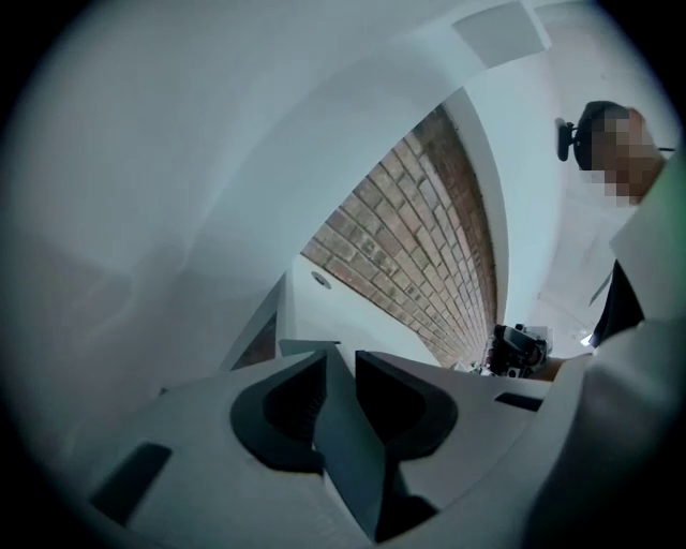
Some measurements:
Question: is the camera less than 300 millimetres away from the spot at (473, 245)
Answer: No

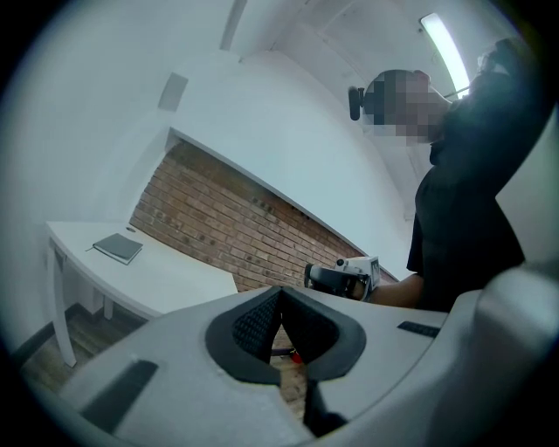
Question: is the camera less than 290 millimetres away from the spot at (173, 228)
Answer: No

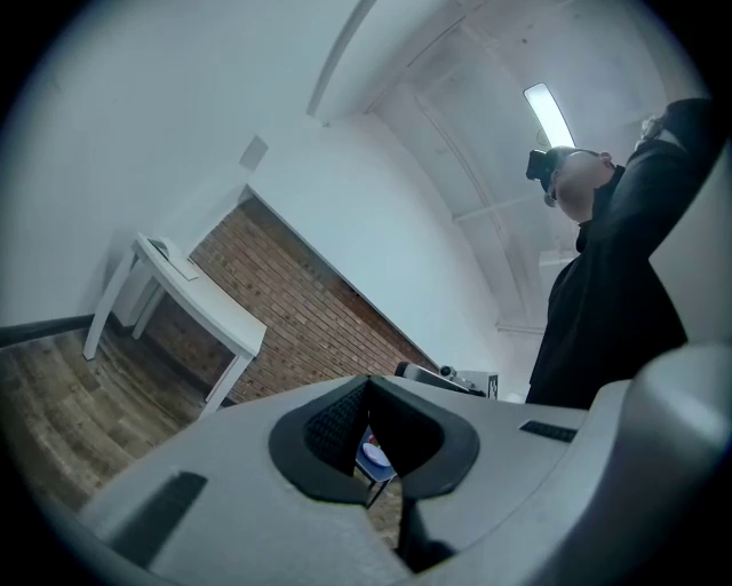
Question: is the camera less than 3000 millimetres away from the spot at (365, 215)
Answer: Yes

